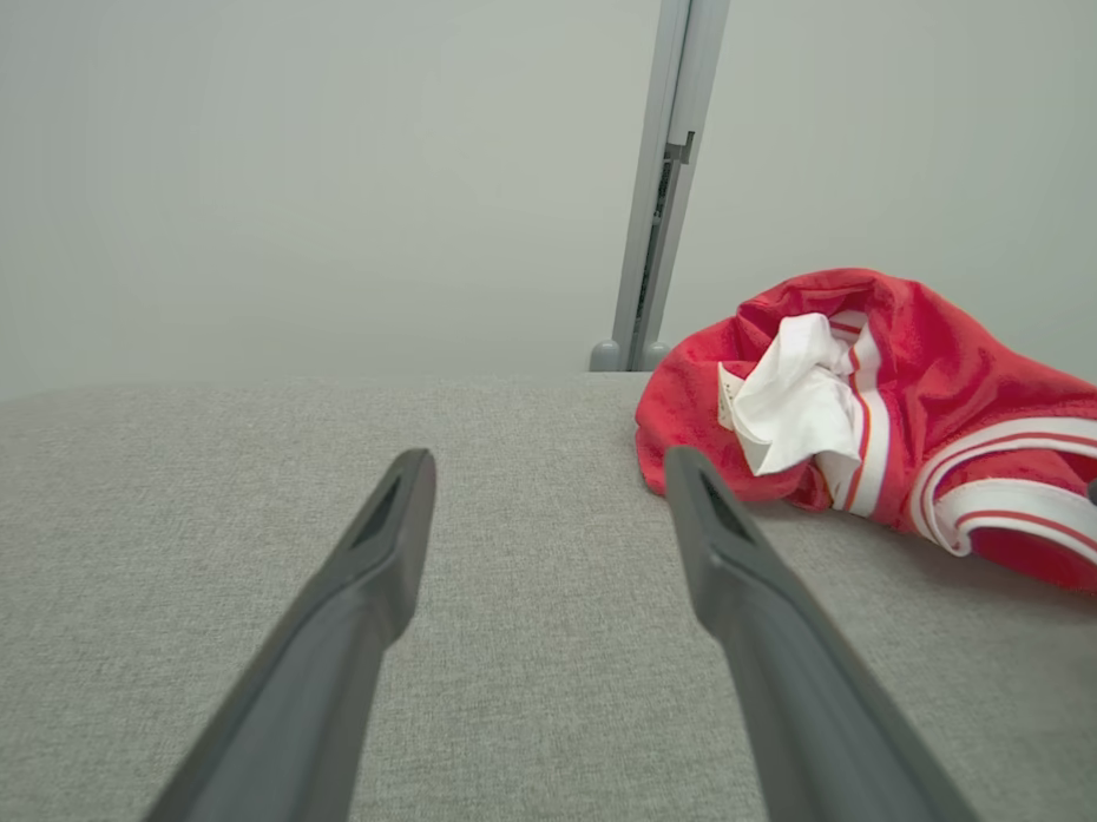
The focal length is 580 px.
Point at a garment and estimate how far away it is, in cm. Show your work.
Pixel: (851, 389)
Endpoints: (924, 537), (978, 323)
Size in pixels = √((978 − 924)² + (537 − 323)²) = 221 px
True size ≈ 10.4 cm
Distance from the camera = focal length × true size / size in pixels = 580 × 10.4 / 221 = 27.3 cm
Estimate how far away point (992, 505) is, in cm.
23.4
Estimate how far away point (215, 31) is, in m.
0.534
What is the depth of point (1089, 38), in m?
0.655
